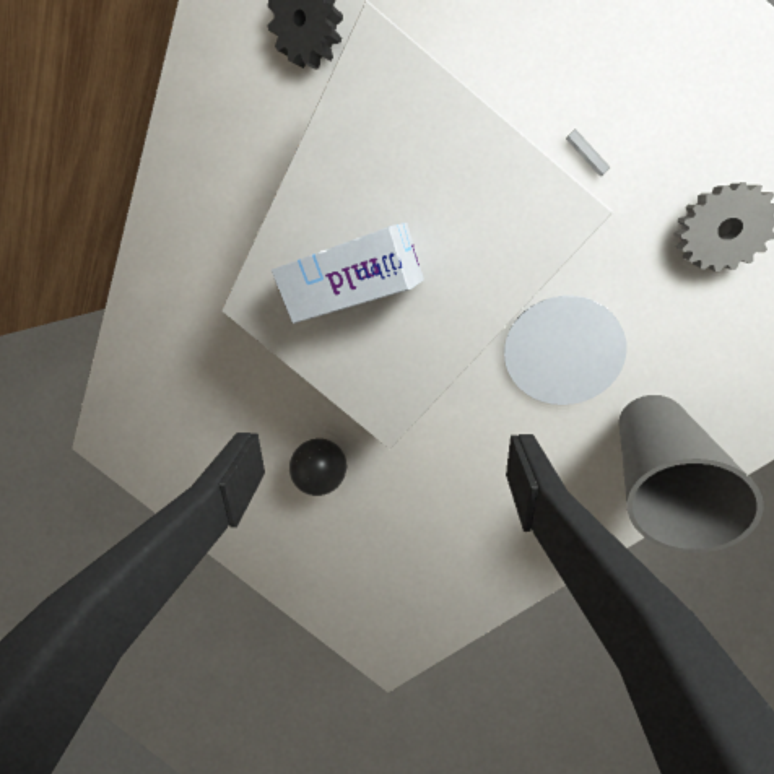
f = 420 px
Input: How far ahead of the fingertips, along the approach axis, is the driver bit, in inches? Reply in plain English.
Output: Measured along the approach axis, the fingertips are short of the driver bit by 8.4 inches.
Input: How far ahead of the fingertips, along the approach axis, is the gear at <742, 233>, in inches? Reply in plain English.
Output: Measured along the approach axis, the fingertips are short of the gear at <742, 233> by 6.9 inches.
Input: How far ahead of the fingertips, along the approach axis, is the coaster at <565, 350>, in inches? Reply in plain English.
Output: Measured along the approach axis, the fingertips are short of the coaster by 8.3 inches.
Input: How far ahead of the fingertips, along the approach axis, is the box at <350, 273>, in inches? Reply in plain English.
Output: Measured along the approach axis, the fingertips are short of the box at <350, 273> by 4.9 inches.
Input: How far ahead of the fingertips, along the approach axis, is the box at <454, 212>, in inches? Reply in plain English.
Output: Measured along the approach axis, the fingertips are short of the box at <454, 212> by 5.6 inches.
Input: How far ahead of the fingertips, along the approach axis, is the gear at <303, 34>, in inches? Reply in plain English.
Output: Measured along the approach axis, the fingertips are short of the gear at <303, 34> by 10.2 inches.
